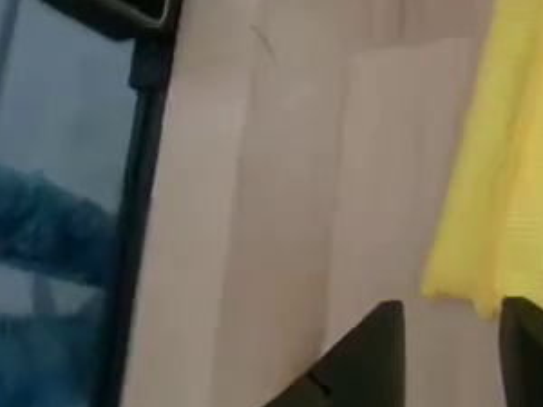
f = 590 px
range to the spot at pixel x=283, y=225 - 0.219 m
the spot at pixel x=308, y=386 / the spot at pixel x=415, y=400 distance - 0.117 m
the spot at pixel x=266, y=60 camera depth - 0.242 m
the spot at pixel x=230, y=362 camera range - 0.219 m
